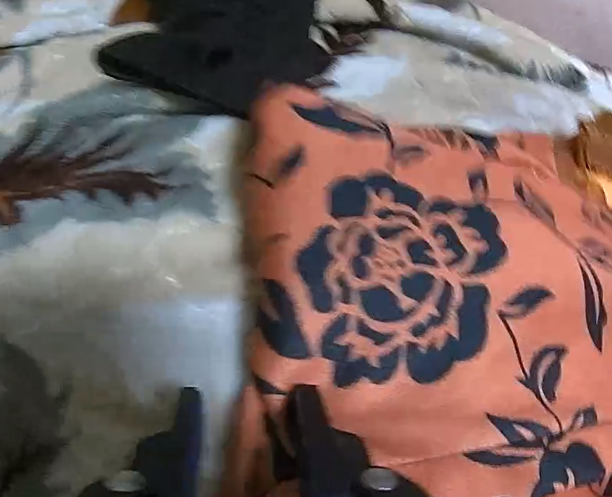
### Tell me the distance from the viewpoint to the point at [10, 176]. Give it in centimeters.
15.6 cm

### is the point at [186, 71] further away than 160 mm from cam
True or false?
True

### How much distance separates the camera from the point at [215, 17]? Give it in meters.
0.219 m

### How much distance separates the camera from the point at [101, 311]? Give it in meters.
0.124 m

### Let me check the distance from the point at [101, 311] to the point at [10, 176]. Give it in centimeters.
9.0 cm

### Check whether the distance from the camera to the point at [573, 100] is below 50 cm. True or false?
True

